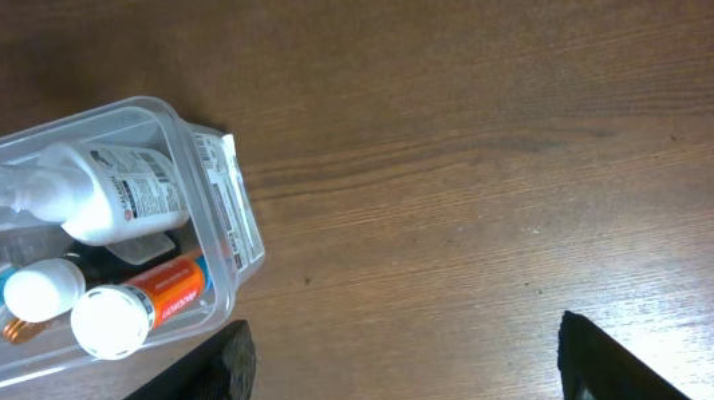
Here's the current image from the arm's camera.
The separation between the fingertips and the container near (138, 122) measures 21.0 centimetres.
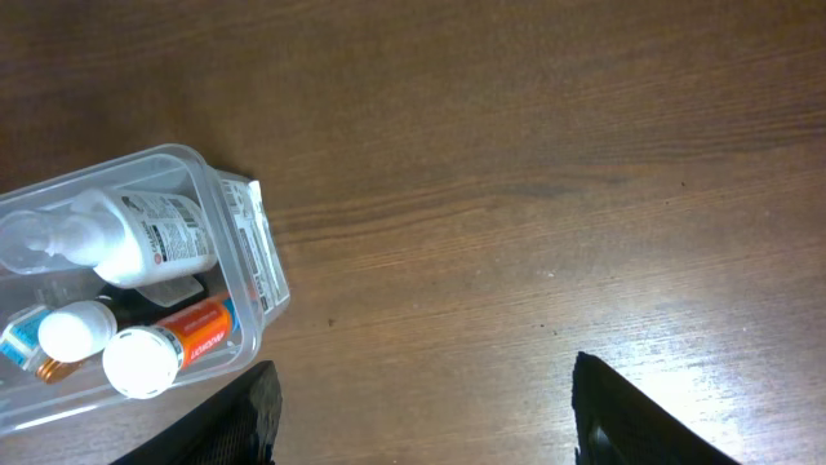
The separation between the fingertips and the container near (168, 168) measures 20.8 centimetres.
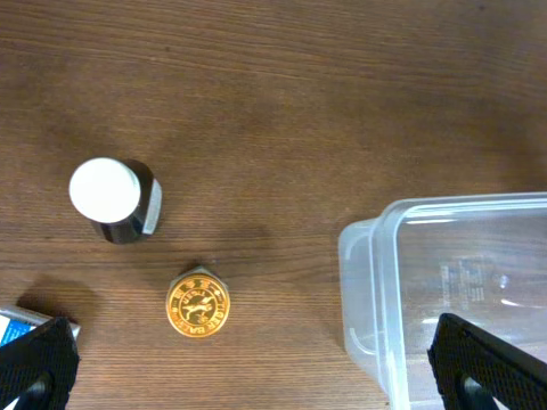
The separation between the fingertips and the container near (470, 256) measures 29.4 centimetres.
